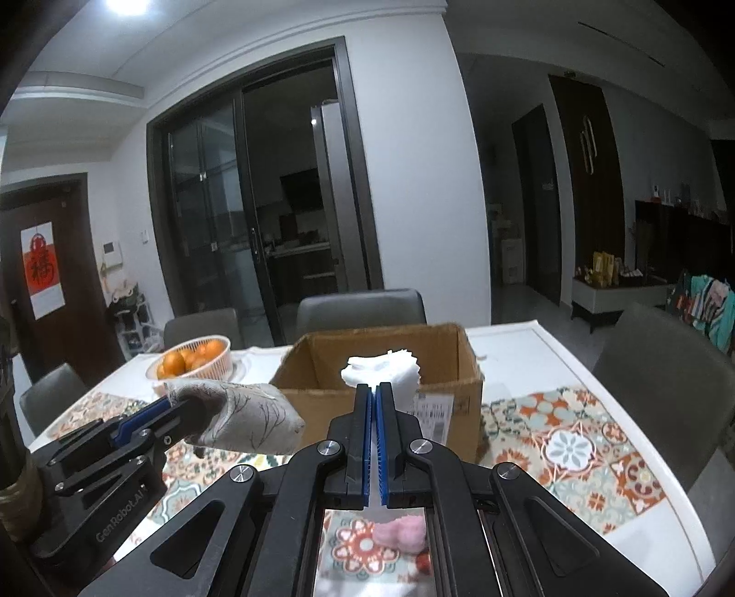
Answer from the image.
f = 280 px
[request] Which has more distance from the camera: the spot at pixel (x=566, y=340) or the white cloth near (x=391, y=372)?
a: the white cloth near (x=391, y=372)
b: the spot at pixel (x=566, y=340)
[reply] b
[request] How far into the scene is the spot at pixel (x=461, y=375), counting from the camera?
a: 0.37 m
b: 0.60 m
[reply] a
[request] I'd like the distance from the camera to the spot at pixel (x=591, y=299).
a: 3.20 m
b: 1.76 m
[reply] b
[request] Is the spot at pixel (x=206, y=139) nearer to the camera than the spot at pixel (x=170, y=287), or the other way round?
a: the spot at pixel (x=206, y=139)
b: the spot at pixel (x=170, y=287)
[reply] a
